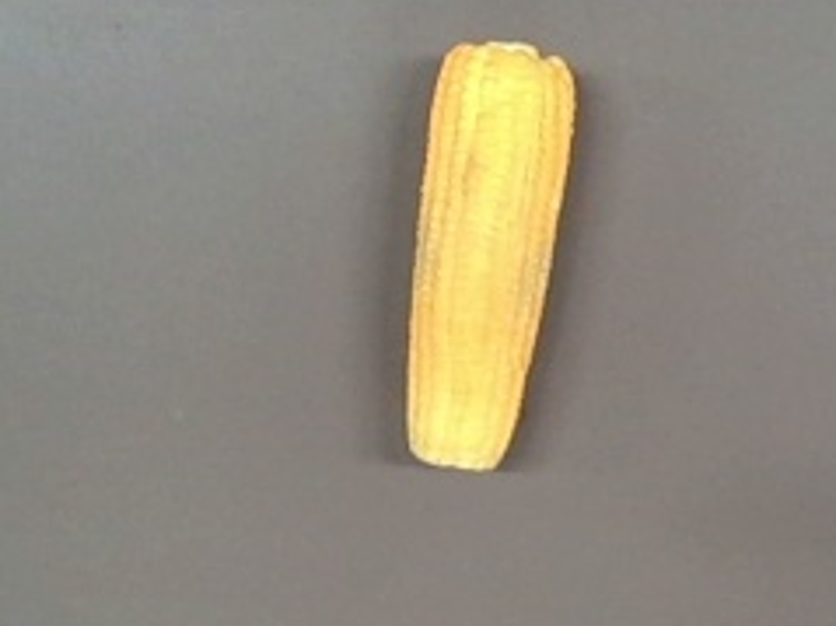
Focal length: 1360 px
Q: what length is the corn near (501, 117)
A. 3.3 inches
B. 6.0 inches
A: B. 6.0 inches
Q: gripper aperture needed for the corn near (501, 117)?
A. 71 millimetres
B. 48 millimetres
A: B. 48 millimetres
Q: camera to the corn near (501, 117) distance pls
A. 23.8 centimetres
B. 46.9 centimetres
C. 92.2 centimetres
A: B. 46.9 centimetres
